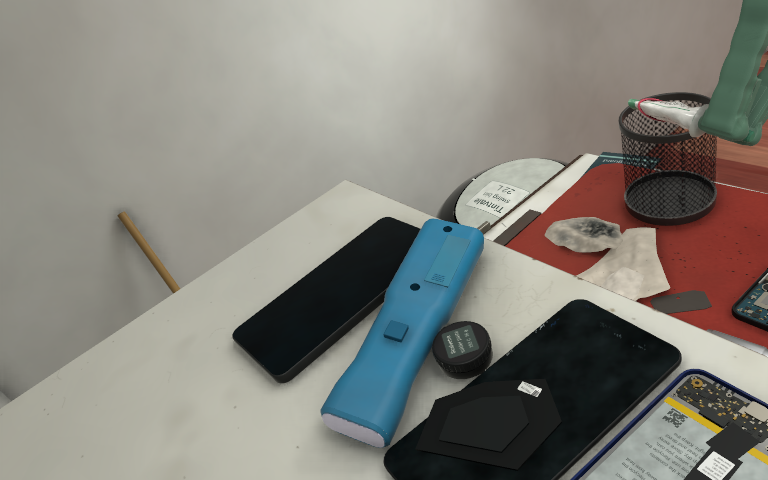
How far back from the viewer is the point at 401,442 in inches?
12.33

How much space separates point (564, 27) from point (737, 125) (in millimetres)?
1143

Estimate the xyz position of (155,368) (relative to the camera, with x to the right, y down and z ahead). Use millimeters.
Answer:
(-175, 99, 441)

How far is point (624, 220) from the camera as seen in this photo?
1.877ft

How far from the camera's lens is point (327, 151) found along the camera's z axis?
111.7cm

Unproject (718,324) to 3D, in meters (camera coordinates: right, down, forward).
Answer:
(0.258, 0.065, 0.443)

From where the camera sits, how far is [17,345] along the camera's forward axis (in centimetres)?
89.5

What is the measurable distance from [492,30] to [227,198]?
695 mm

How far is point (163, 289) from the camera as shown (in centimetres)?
100.7

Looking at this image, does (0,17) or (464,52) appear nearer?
(0,17)

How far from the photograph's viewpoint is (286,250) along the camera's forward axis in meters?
0.518

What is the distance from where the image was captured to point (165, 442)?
37.5 cm

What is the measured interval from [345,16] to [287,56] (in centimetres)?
13.8

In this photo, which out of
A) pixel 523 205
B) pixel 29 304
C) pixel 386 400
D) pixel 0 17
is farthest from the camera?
pixel 29 304

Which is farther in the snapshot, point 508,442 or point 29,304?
point 29,304

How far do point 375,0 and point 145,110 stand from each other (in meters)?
0.470

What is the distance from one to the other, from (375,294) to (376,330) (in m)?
0.063

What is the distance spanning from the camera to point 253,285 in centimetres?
48.9

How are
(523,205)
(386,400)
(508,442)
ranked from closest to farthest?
1. (508,442)
2. (386,400)
3. (523,205)

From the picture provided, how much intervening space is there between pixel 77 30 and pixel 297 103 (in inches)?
14.40

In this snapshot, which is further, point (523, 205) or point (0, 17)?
point (0, 17)

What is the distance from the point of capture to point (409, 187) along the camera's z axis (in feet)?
4.164

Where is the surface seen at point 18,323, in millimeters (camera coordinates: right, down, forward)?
(-564, 129, 887)
